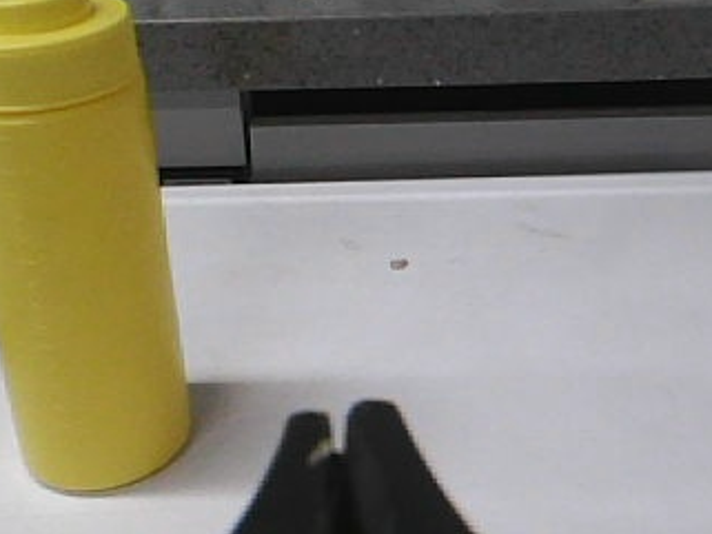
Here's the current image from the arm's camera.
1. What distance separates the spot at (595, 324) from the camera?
46.9 centimeters
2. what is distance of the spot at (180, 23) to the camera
55.0 centimeters
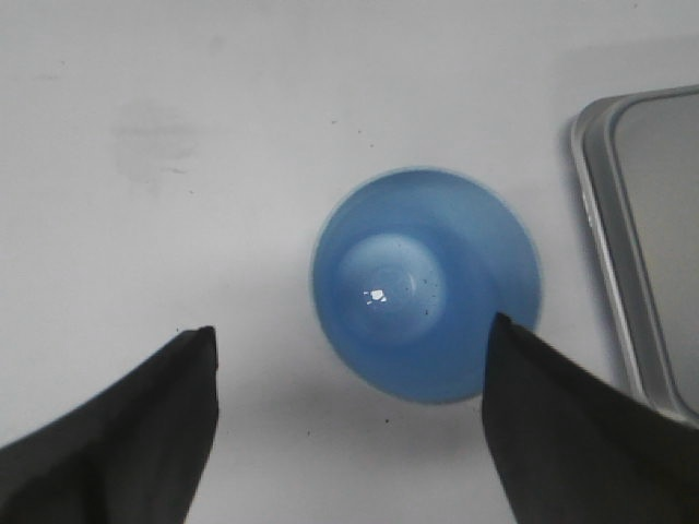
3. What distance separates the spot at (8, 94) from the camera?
25.1 centimeters
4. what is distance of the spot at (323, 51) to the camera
26.9 centimeters
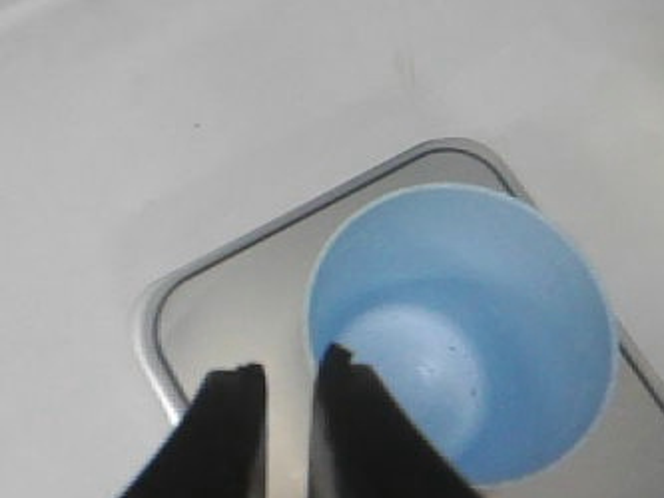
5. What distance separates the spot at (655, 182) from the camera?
38.7 centimeters
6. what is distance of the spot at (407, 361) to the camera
29.8 centimeters
